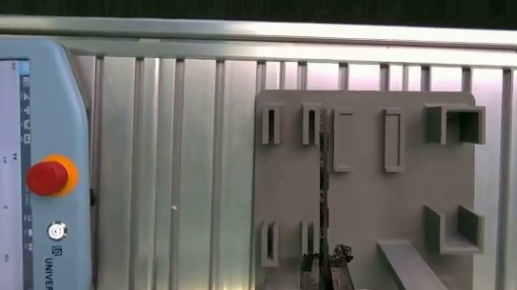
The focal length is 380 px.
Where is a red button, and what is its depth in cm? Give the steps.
Position in the image: (47, 176)
Opposite edges: (47, 162), (47, 195)
Size in the image = 195 - 162 = 33 px
Physical size: about 2.8 cm
Distance = focal length * physical size / size in the image = 380 * 2.8 / 33 = 32.2 cm
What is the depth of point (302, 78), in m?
0.365
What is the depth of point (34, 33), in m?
0.367
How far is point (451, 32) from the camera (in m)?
0.361
